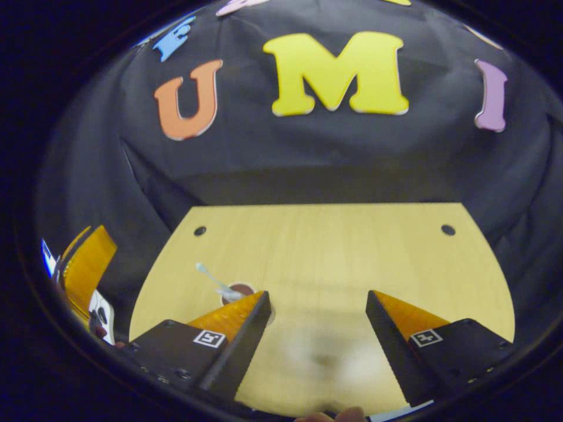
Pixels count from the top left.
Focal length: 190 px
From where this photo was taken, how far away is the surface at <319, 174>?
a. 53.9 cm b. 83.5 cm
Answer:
a.
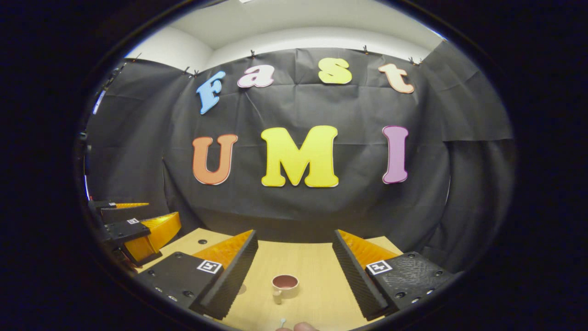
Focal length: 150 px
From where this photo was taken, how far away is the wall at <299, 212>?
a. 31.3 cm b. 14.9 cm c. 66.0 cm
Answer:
c.
